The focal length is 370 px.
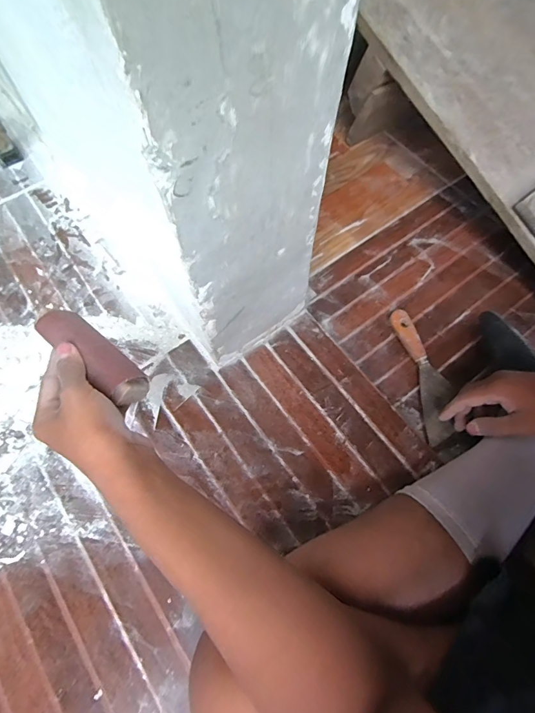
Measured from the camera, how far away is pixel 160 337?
20.57 inches

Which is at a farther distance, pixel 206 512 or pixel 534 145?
pixel 534 145

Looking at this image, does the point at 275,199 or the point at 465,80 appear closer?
the point at 275,199

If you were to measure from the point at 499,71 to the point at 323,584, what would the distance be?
768 mm

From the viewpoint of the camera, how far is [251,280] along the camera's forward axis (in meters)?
0.378

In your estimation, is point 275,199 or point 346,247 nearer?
point 275,199

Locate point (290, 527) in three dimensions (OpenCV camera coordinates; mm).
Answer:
(27, 197, 431)

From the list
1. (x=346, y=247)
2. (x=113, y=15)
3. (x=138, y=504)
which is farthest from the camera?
(x=346, y=247)

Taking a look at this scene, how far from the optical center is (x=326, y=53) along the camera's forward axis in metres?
0.224

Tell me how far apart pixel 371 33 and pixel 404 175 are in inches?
9.10

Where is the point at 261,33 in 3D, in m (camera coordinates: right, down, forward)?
(-0.003, -0.165, 0.186)

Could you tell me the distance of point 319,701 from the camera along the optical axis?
23.5 centimetres

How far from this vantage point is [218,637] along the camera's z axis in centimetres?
25.2

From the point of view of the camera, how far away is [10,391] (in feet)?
1.601

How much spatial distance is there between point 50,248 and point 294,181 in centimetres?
46.0

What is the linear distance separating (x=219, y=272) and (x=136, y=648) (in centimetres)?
39.7

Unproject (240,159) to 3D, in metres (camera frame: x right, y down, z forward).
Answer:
(-0.018, -0.132, 0.245)

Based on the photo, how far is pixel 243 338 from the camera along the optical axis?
1.560 ft

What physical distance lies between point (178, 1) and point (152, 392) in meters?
0.409

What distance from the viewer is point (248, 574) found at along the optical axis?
0.884ft

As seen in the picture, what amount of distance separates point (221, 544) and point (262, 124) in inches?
11.50

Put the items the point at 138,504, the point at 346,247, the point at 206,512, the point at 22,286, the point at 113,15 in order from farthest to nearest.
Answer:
1. the point at 346,247
2. the point at 22,286
3. the point at 206,512
4. the point at 138,504
5. the point at 113,15

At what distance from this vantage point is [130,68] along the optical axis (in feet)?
0.537
